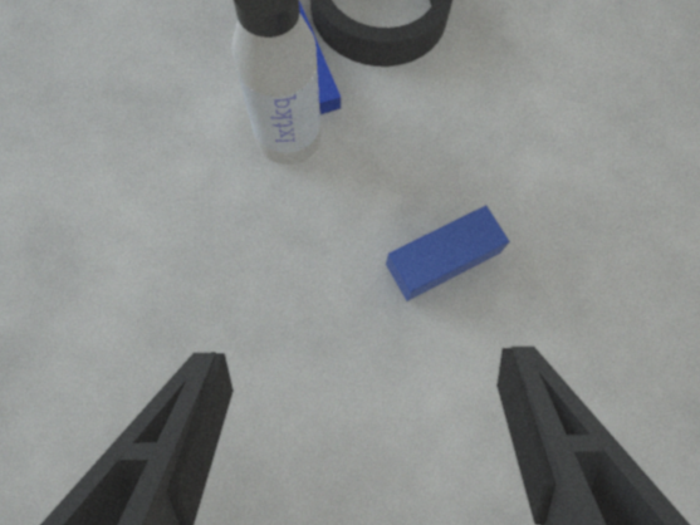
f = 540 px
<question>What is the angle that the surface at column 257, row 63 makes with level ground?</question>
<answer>about 70 deg</answer>
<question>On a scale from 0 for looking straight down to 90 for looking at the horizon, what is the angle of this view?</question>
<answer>about 19 deg</answer>
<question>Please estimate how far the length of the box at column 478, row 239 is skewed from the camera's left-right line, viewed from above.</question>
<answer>about 28 deg</answer>
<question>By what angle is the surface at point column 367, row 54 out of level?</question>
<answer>about 90 deg</answer>
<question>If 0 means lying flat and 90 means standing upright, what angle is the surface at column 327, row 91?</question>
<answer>about 0 deg</answer>
